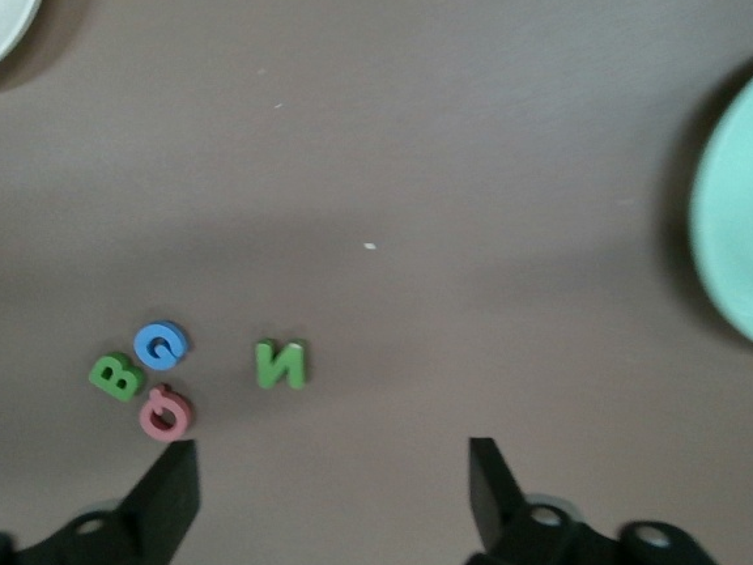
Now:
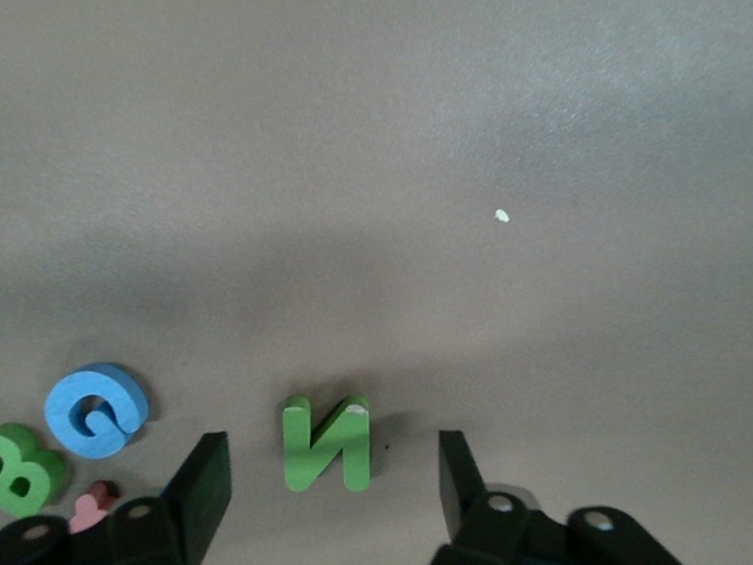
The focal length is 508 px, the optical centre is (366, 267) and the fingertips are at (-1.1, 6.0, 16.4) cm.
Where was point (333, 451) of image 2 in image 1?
[283, 368]
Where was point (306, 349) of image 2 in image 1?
[269, 314]
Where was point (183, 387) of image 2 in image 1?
[205, 334]
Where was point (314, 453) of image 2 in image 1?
[273, 369]
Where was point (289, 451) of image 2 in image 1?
[260, 367]
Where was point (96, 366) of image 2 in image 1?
[160, 322]
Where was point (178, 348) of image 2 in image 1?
[202, 313]
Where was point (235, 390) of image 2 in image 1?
[232, 335]
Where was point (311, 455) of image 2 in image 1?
[272, 370]
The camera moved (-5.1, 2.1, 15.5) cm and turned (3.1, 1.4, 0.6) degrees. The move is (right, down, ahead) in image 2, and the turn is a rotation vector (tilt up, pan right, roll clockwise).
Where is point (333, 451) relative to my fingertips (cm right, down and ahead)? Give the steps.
In image 1: (283, 368)
Lens distortion: small
Corrected for the turn = (283, 368) rotated by (-3.1, -1.4, -0.6) degrees = (270, 398)
Shift in x = 270 - 333 = -63 px
Pixels from centre = 270 - 366 = -96 px
Depth = (focal length × move right - pixels from centre × move ahead) / shift = (508 × (-5.1) - (-96) × 15.5) / (-63) = (-2590.8 - (-1488)) / (-63) = -1102.8 / (-63) = 17.5 cm
Right of the camera = (x - centre x) × depth / focal length = (333 - 366) × 17.5 / 508 = -1.1 cm
Down from the camera = (y - centre y) × depth / focal length = (451 - 267) × 17.5 / 508 = 6.3 cm
Offset = (right, down, depth) - fingertips = (-1.1, 6.3, 17.5) - (-1.1, 6.0, 16.4) = (0.0, 0.3, 1.1) cm
Is that point where the fingertips would close? maybe
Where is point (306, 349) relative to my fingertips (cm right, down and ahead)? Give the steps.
In image 1: (269, 314)
Lens distortion: small
Corrected for the turn = (269, 314) rotated by (-3.1, -1.4, -0.6) degrees = (256, 343)
Shift in x = 256 - 306 = -50 px
Pixels from centre = 256 - 366 = -110 px
Depth = (focal length × move right - pixels from centre × move ahead) / shift = (508 × (-5.1) - (-110) × 15.5) / (-50) = (-2590.8 - (-1705)) / (-50) = -885.8 / (-50) = 17.7 cm
Right of the camera = (x - centre x) × depth / focal length = (306 - 366) × 17.7 / 508 = -2.1 cm
Down from the camera = (y - centre y) × depth / focal length = (349 - 267) × 17.7 / 508 = 2.9 cm
Offset = (right, down, depth) - fingertips = (-2.1, 2.9, 17.7) - (-1.1, 6.0, 16.4) = (-1.0, -3.1, 1.3) cm
Is that point where the fingertips would close? no
